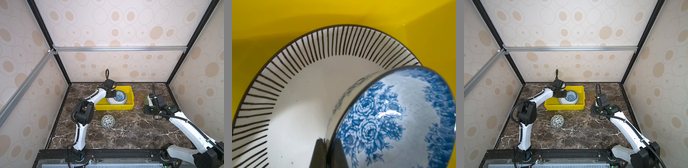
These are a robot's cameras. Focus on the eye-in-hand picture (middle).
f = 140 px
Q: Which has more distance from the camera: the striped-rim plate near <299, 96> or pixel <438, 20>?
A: The farther one is pixel <438, 20>.
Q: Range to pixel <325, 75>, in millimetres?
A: I'd estimate 144 millimetres.
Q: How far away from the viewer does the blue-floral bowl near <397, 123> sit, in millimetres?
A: Approximately 148 millimetres.
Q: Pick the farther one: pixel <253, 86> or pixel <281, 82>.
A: Looks like pixel <281, 82>.
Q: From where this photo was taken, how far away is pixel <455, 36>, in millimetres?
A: Around 167 millimetres.
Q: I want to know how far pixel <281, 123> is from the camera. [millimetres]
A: It's 129 millimetres away.
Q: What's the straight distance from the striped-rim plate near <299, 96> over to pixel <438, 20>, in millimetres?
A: Straight line: 186 millimetres.
